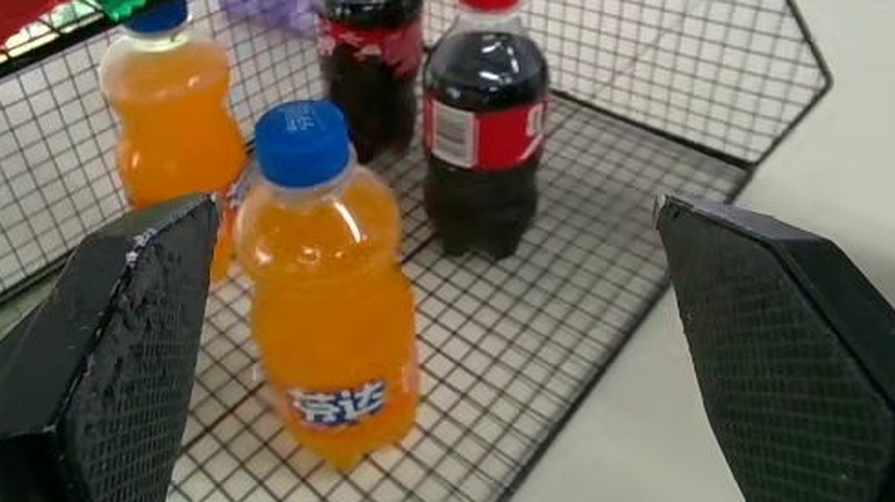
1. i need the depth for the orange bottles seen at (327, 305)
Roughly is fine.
roughly 0.23 m
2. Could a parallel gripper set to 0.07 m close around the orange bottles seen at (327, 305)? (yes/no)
yes
